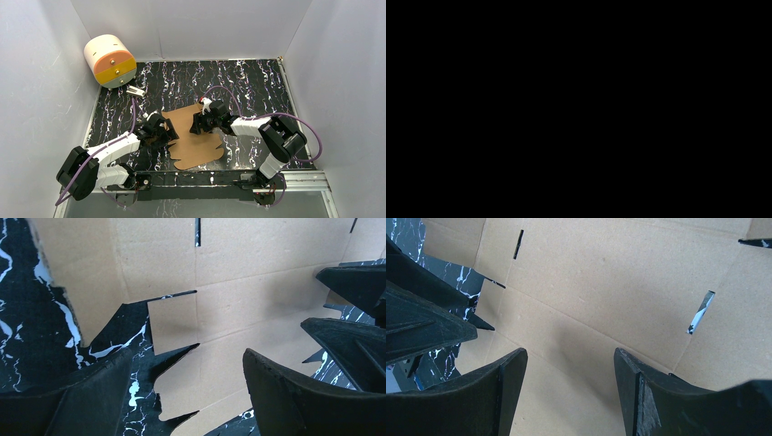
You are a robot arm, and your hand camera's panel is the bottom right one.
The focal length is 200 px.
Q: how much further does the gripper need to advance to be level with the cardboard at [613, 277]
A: 4.8 cm.
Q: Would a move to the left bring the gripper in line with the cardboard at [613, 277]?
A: No.
